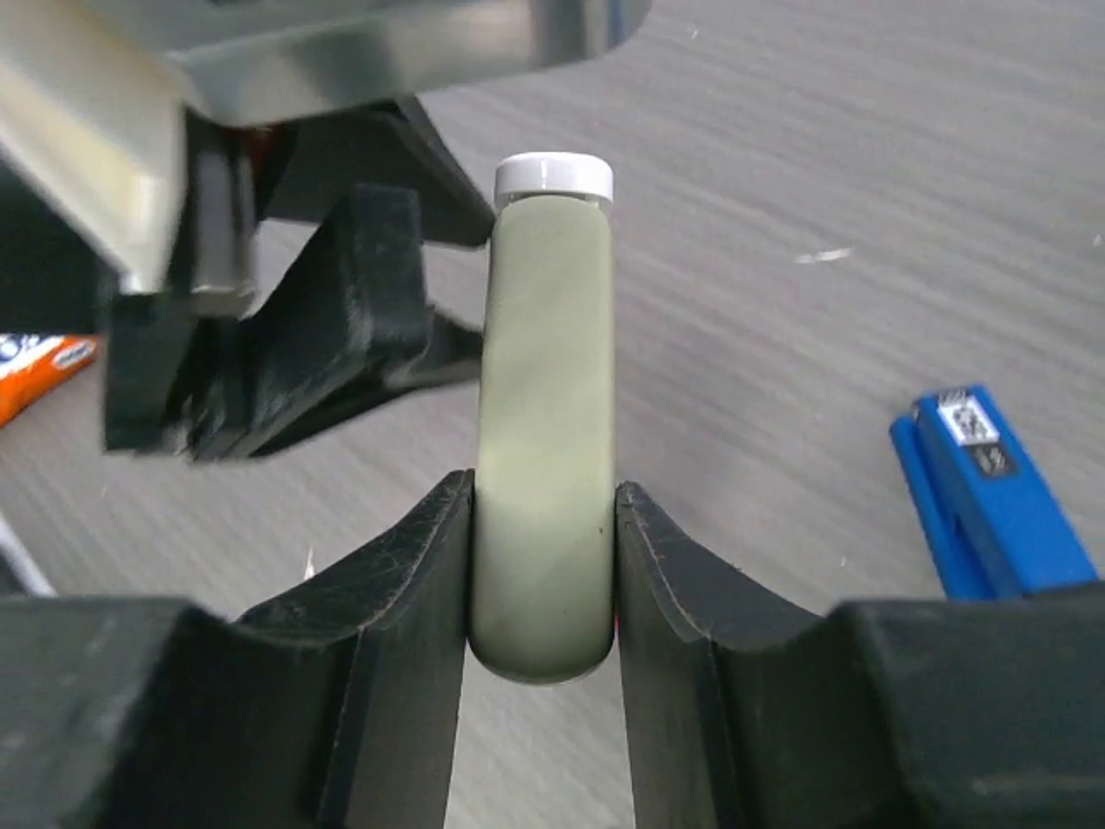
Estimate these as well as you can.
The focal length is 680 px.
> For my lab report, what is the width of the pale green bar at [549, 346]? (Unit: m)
The breadth of the pale green bar at [549, 346] is about 0.027 meters.
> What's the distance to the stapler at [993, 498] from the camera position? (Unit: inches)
The distance from the camera to the stapler at [993, 498] is 8.8 inches.
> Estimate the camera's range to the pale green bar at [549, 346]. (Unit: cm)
From where the picture was taken, the pale green bar at [549, 346] is about 13.7 centimeters away.
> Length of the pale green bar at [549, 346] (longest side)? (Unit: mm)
Judging from the image, the pale green bar at [549, 346] is about 114 millimeters long.
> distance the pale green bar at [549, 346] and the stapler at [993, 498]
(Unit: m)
As the crow flies, the pale green bar at [549, 346] to the stapler at [993, 498] is 0.176 meters.
